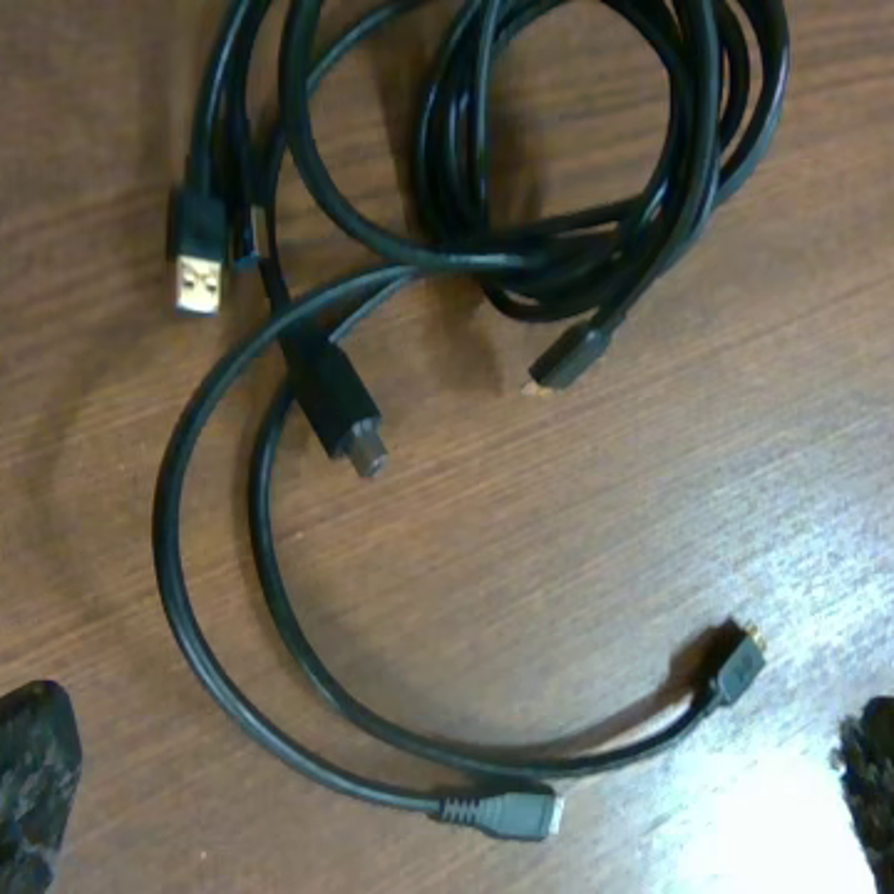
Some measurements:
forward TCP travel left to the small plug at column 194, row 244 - 137 millimeters
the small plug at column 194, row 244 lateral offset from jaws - left by 73 millimeters
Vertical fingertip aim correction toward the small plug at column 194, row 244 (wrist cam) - up
